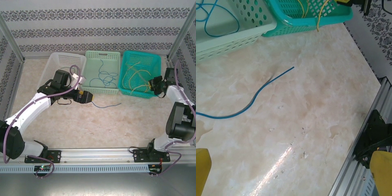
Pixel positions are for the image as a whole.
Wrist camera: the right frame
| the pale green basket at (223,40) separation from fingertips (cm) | 18.6 |
